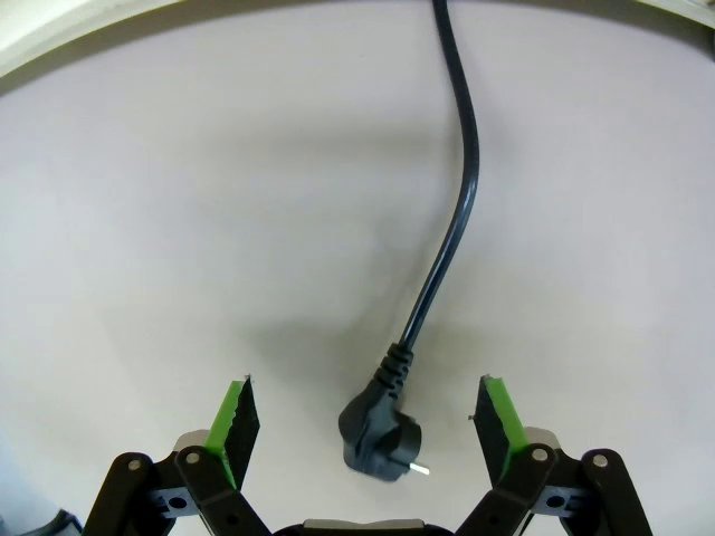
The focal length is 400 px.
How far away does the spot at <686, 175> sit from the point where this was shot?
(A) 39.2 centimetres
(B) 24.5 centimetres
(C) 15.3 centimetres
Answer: (C)
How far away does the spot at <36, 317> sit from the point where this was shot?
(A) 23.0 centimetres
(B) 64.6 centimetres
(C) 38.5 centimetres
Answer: (A)
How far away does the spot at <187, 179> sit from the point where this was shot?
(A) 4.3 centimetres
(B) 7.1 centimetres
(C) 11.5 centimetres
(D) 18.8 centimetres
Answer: (D)
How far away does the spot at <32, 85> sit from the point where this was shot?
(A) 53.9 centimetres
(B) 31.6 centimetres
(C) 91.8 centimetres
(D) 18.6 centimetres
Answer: (D)
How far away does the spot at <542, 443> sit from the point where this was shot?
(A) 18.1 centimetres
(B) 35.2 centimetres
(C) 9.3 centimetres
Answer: (C)
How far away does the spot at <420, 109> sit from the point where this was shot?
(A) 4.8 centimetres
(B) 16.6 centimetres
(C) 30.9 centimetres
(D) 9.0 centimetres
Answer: (B)
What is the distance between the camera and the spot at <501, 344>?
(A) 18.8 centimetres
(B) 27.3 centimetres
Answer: (A)
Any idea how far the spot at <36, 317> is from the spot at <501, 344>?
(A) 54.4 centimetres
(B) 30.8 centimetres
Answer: (B)
